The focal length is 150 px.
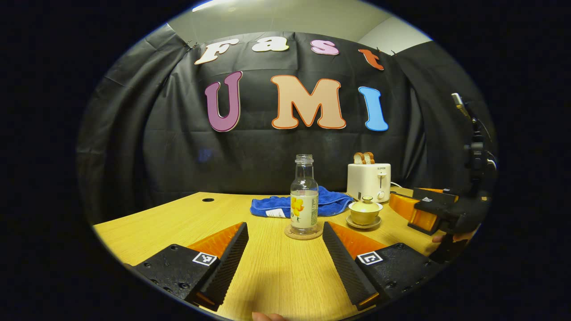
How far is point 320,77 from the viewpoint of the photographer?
0.56 meters

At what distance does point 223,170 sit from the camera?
64.8 cm

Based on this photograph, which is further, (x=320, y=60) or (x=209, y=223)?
(x=320, y=60)

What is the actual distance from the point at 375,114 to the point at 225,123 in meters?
0.74

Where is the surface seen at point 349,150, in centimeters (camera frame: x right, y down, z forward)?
(30.1, -6.7, 61.2)

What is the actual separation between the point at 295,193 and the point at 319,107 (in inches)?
19.27

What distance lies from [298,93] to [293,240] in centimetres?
63.2

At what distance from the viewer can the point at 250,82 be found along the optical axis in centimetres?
57.8

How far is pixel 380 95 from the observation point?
564mm

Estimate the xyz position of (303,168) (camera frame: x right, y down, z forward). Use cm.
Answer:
(3.6, 1.3, 28.3)

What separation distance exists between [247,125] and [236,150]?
13.9 cm

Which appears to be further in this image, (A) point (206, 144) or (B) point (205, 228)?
(A) point (206, 144)

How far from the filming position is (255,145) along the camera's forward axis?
61.9cm

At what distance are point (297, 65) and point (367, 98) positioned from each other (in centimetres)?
40.5

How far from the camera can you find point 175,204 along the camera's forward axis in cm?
45.8

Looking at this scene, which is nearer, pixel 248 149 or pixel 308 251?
pixel 308 251

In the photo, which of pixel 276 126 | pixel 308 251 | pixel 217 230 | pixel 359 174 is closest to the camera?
pixel 308 251

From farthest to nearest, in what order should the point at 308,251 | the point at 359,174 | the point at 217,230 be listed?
the point at 359,174 → the point at 217,230 → the point at 308,251

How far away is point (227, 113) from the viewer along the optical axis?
1.945 feet

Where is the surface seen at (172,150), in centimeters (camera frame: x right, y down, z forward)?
(-61.6, -8.2, 59.7)

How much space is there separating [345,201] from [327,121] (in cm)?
39.0

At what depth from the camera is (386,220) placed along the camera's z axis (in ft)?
0.93

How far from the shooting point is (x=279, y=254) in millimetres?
219
